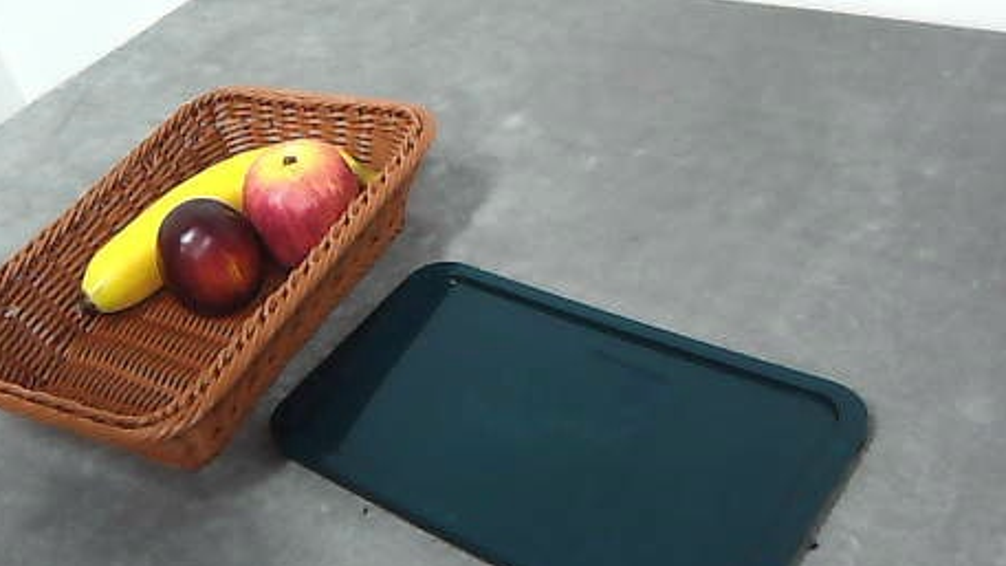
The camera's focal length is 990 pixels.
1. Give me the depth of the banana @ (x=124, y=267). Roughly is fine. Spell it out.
Fifty-nine centimetres.
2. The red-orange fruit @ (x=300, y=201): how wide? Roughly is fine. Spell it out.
Seven centimetres.
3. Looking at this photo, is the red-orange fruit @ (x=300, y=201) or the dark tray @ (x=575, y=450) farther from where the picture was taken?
The red-orange fruit.
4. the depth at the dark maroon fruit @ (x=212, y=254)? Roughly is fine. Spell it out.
Fifty-seven centimetres.
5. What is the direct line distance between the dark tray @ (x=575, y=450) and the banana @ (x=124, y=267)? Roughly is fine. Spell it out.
Twenty-nine centimetres.
